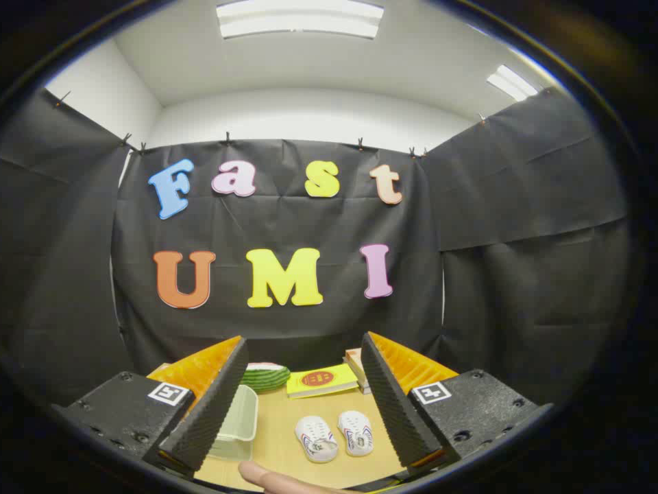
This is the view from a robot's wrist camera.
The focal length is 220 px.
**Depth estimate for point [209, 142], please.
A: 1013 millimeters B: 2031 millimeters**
A

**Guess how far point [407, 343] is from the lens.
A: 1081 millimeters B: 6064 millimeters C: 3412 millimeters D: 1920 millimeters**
A

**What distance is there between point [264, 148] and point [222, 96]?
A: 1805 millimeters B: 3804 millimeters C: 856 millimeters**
C

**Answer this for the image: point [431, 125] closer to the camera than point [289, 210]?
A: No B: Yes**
A

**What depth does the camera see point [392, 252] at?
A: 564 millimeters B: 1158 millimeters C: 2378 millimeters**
B

